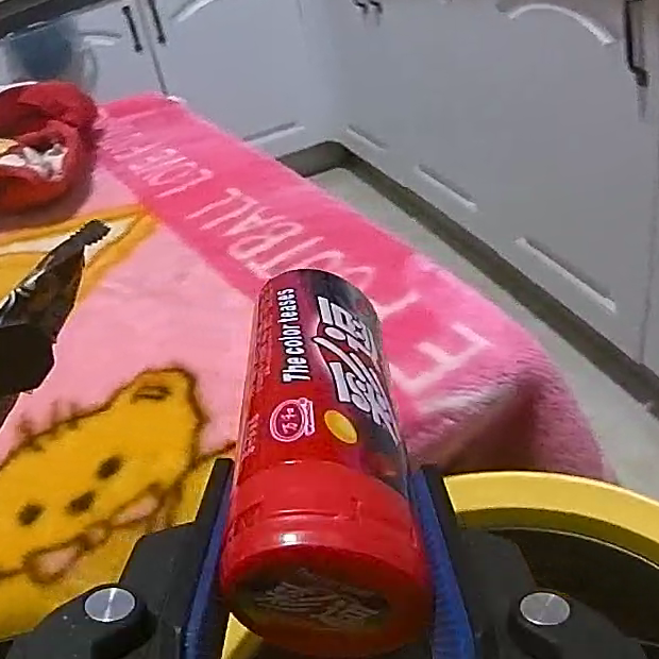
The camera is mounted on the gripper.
Question: Work out how far the yellow bin is from the camera's viewpoint. (in mm) A rough figure will do.
Answer: 285 millimeters

Question: Tell me if the red candy tube is wider than 50 millimeters. Answer yes or no.
Answer: no

Question: Give me the direct distance from the yellow bin seen at [564, 523] to the red candy tube seen at [322, 561]. (in mm) A rough figure will do.
Answer: 238 millimeters

Question: How far is the red candy tube from me, looking through this camera (mm)? A rough figure will do.
Answer: 85 millimeters

